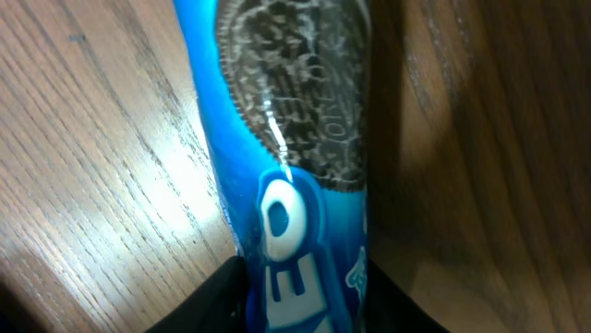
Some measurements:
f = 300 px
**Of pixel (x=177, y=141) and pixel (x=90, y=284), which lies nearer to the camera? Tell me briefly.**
Should be pixel (x=177, y=141).

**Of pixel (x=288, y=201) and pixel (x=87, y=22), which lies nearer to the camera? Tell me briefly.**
Should be pixel (x=288, y=201).

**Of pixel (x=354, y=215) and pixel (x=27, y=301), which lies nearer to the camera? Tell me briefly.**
Should be pixel (x=354, y=215).

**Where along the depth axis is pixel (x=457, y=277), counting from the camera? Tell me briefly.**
Somewhere near 0.102 meters.

